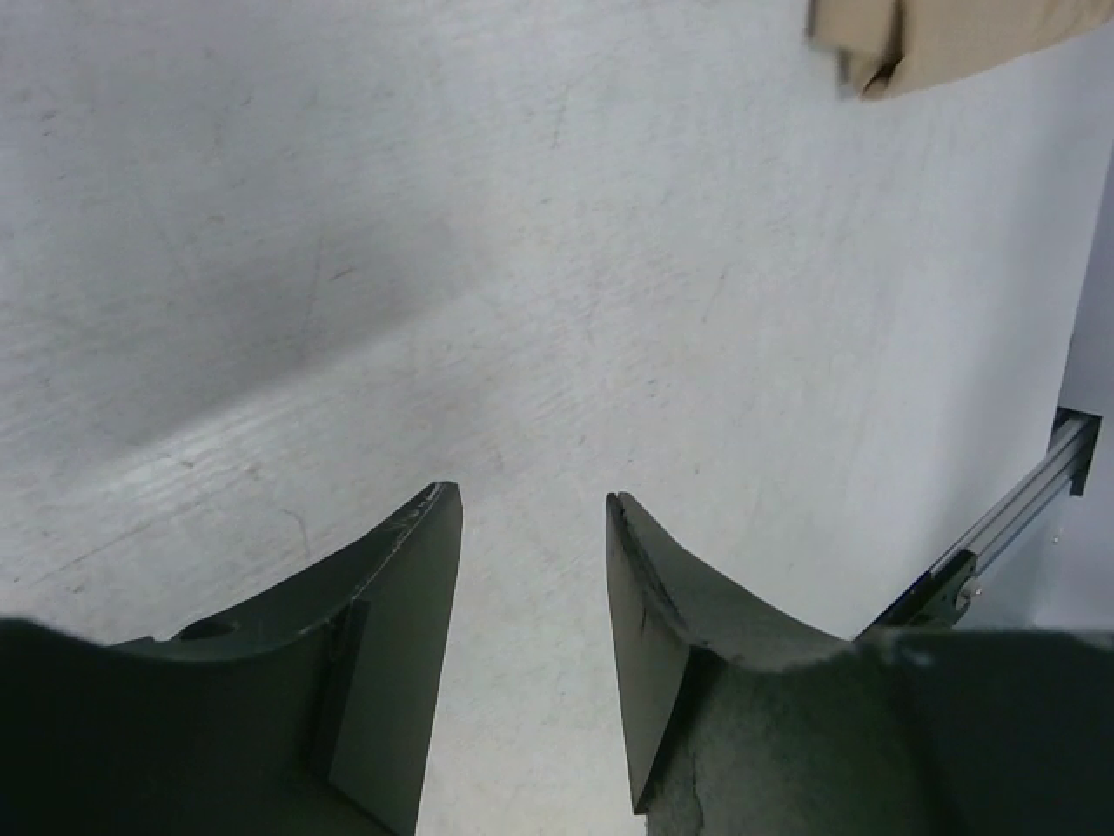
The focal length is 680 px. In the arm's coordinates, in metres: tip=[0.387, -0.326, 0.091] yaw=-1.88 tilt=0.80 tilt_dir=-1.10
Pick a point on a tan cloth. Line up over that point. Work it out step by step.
Tan cloth: pixel (902, 44)
Spot straight below the gripper: (393, 410)
Error right in the picture ≈ 0.223 m
Error up in the picture ≈ 0.117 m
Picture right, in the arm's axes = (cos(yaw), sin(yaw)) = (cos(-1.88), sin(-1.88)) = (-0.304, -0.953)
Picture up, in the arm's axes = (-sin(yaw), cos(yaw)) = (0.953, -0.304)
Move = error right × picture right + error up × picture up = 0.223 × (-0.304, -0.953) + 0.117 × (0.953, -0.304) = (0.044, -0.248) m
New position = tip + move = (0.387, -0.326) + (0.044, -0.248) = (0.431, -0.574) m
Distance to move = √(0.044² + (-0.248)²) = 0.252 m
Lined up to begin with (within 0.02 m)? 0.252 ≥ 0.02, so no
